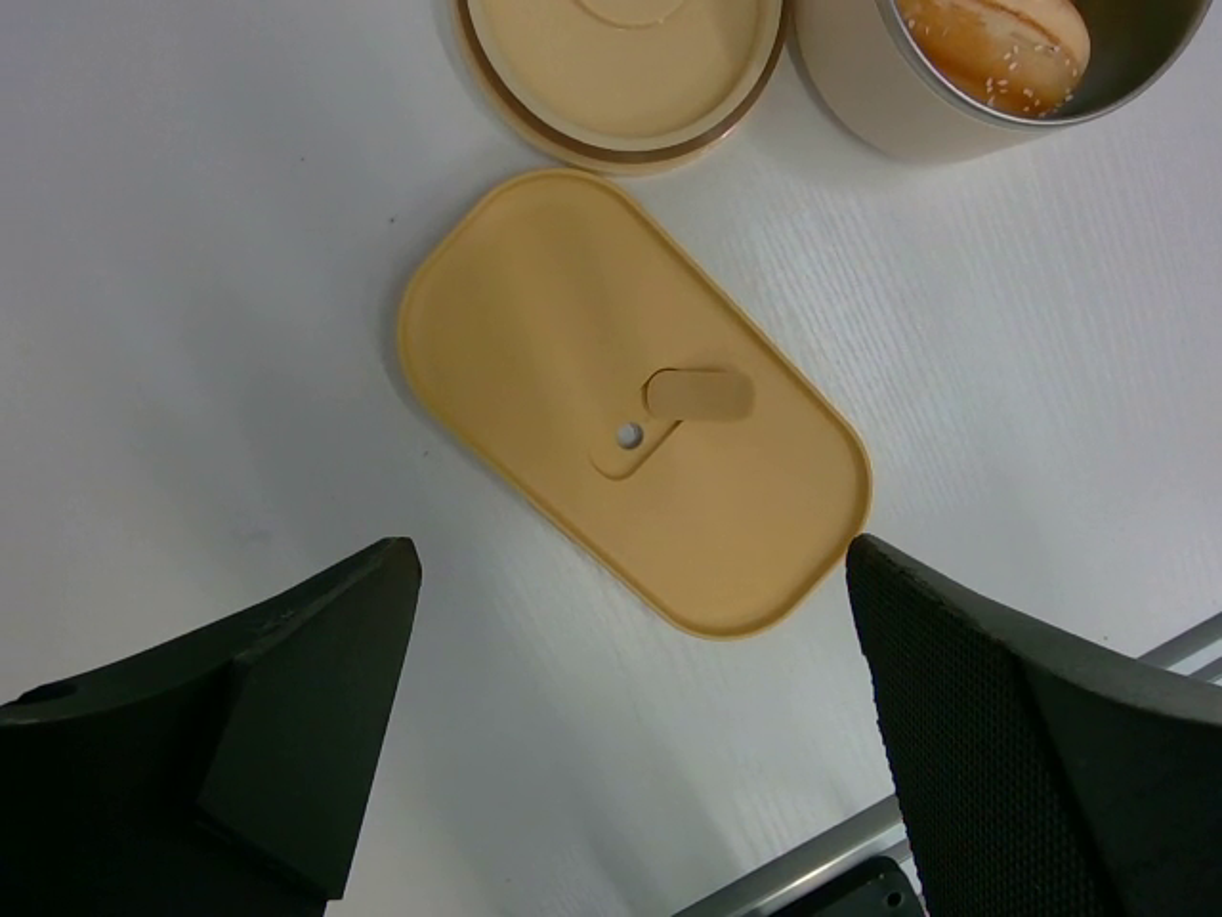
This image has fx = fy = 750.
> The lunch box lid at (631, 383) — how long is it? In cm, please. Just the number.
19.0
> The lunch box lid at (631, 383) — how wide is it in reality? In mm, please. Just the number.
103
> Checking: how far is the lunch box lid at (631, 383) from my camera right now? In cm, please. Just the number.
27.1
